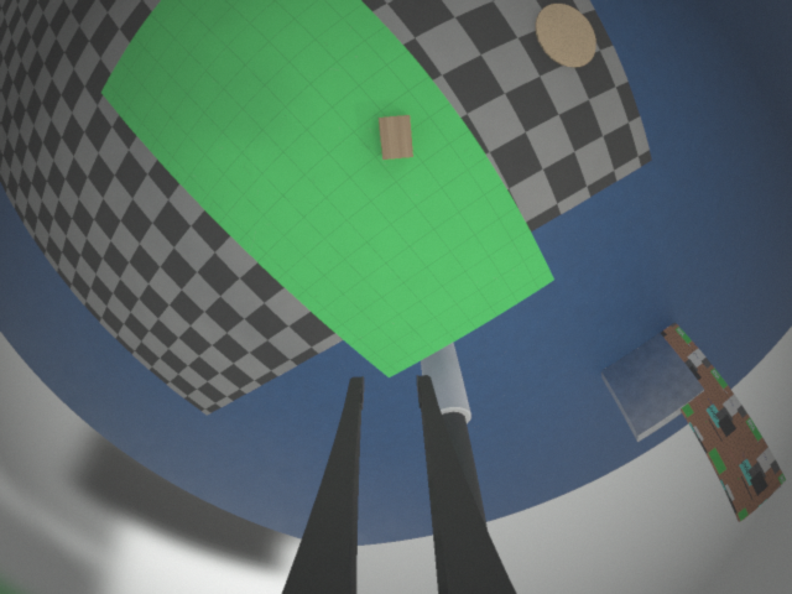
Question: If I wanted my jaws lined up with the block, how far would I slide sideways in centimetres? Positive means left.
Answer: -1.1

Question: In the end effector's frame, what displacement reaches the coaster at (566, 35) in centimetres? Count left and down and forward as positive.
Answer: [-21.7, -25.0, 26.5]

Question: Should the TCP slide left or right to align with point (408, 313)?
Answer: right

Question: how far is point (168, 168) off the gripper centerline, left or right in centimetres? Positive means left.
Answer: 29.9

